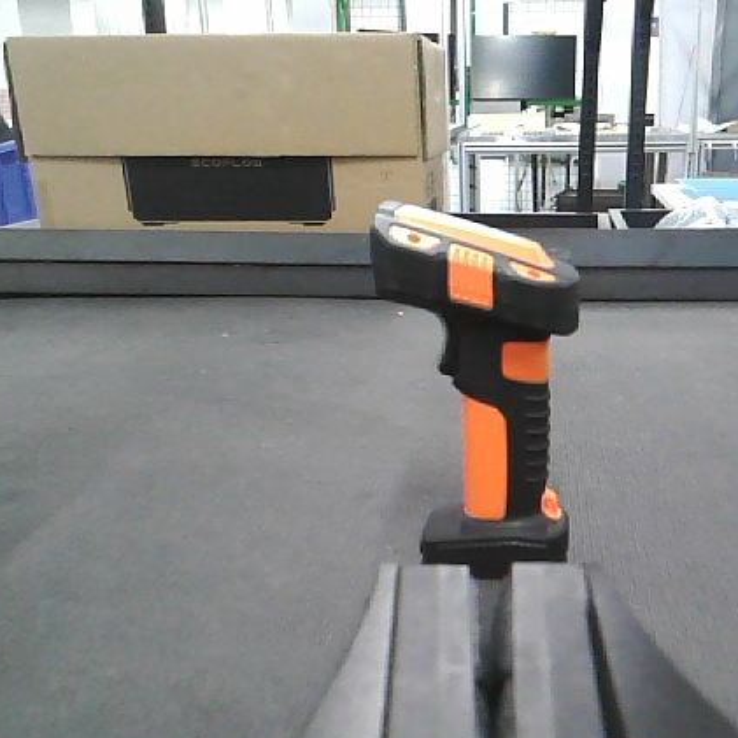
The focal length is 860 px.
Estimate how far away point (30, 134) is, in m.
1.01
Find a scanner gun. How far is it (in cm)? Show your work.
Location: (489, 379)
Endpoints: (475, 223), (475, 560)
Apparent span = 560 - 223 = 337 px
Physical span ~ 16.7 cm
Depth = focal length * physical span / apparent span = 860 * 16.7 / 337 = 42.6 cm
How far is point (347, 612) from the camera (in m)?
0.42
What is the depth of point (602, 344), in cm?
85.0
